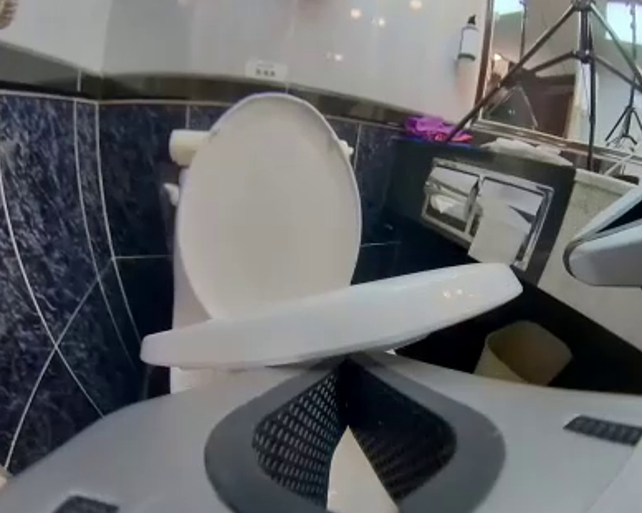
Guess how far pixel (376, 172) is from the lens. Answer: ~74.4 centimeters
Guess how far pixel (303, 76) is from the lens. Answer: ~54.7 centimeters
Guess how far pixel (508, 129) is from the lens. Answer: ~70.5 centimeters
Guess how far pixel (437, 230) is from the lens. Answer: ~59.5 centimeters
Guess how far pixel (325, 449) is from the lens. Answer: ~10.0 centimeters
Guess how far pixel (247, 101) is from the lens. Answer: ~39.1 centimeters
